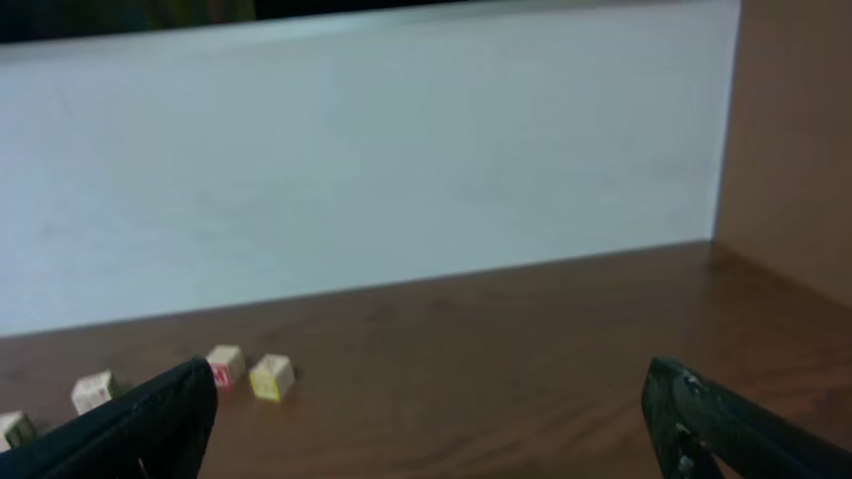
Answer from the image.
Query: open gripper how much for the yellow cube (mm)? Tell me briefly.
Result: 44 mm wide.
Query: How much distance separates the camera from the yellow cube (mm)? Tell me briefly.
Result: 426 mm.
